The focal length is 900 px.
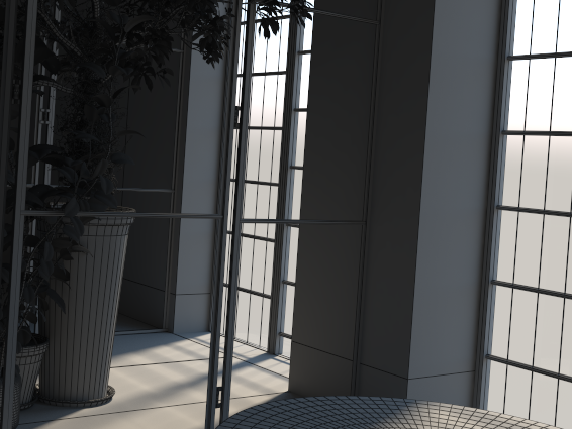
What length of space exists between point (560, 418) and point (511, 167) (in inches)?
53.6

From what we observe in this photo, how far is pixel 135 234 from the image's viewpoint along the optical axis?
25.1 feet

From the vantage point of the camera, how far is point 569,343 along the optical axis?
479 centimetres

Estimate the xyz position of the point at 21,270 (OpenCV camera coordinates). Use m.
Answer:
(-1.25, 0.26, 4.18)

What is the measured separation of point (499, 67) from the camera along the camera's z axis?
201 inches

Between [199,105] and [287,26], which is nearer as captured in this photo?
[287,26]

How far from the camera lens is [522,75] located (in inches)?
198

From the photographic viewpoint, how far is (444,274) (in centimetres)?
500

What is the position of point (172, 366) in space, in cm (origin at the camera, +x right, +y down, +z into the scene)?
(-77, 103, 604)

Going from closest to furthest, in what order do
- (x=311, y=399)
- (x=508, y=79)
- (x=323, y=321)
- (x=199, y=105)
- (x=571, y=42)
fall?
(x=311, y=399) < (x=571, y=42) < (x=508, y=79) < (x=323, y=321) < (x=199, y=105)

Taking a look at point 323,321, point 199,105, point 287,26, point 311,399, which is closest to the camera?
point 311,399

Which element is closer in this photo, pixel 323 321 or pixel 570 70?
pixel 570 70

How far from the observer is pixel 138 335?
274 inches

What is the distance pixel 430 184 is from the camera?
4871 millimetres

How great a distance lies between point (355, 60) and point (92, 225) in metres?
1.80

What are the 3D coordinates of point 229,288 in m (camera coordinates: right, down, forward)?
(-0.29, 0.38, 4.58)

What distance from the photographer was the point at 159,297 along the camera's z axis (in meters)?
7.33

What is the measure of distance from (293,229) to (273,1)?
7.74 feet

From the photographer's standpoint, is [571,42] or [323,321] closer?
[571,42]

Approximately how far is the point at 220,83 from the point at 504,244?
9.83ft

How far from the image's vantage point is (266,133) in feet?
22.4

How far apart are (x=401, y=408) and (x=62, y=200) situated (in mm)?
5622

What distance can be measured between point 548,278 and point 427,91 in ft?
3.88
